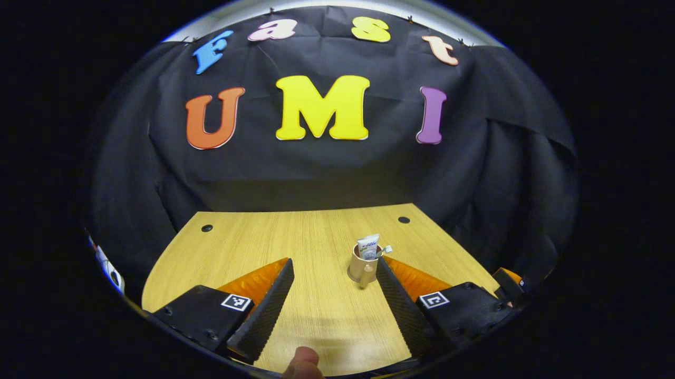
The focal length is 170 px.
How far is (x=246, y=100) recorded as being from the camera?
32.8cm

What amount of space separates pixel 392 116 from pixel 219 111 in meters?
0.474

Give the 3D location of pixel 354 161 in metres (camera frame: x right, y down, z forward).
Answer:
(0.052, -0.101, 0.462)

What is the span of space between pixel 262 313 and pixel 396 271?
97 millimetres

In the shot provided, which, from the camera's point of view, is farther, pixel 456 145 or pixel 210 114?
pixel 456 145

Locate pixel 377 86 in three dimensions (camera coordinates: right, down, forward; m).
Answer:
(0.118, -0.340, 0.368)

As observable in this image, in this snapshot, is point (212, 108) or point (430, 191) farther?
point (430, 191)

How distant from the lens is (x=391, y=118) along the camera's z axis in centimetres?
40.3

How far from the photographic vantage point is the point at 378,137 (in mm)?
427

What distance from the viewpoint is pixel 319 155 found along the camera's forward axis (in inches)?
17.79

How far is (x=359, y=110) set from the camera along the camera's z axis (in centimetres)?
40.1

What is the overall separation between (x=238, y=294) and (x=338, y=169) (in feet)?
1.414

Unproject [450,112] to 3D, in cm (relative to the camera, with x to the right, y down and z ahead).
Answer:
(36.9, -29.7, 38.8)

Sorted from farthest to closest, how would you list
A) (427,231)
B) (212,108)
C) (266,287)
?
(427,231) → (212,108) → (266,287)

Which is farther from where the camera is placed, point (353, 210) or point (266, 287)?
point (353, 210)

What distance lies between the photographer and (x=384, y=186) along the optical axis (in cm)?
51.4

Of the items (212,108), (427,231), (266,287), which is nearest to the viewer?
(266,287)

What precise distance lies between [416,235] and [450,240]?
0.359 ft

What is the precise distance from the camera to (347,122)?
415 mm

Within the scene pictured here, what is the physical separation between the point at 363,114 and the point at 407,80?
19.4cm

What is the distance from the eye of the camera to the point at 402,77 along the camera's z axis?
349mm

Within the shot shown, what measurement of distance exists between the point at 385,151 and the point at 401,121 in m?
0.110

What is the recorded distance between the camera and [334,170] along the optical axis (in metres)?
0.474
